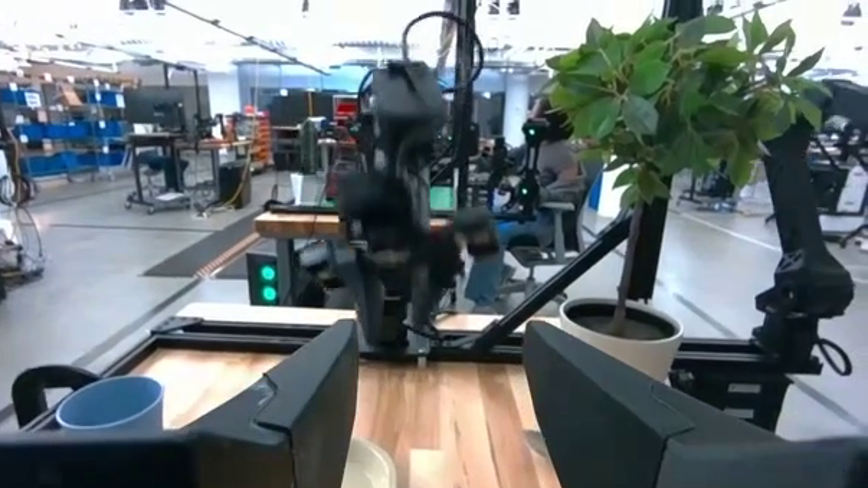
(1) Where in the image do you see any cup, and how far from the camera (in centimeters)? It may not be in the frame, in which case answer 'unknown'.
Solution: (110, 403), 42.9 centimeters
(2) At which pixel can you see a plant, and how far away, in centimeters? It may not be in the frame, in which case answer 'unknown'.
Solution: (667, 101), 42.3 centimeters
